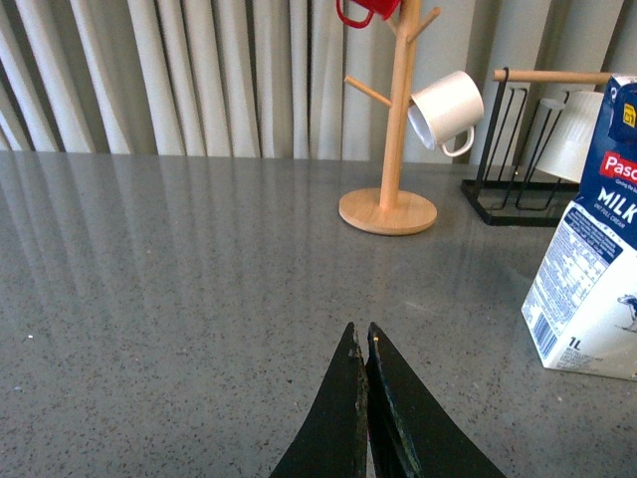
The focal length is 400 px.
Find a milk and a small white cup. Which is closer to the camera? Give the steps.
Milk: pixel (589, 289), depth ≈ 26.1 cm
Small white cup: pixel (447, 111), depth ≈ 43.7 cm
Compare the depths: 26.1 < 43.7
Answer: milk
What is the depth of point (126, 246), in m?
0.44
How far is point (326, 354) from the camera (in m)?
0.30
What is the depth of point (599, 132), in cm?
26.6
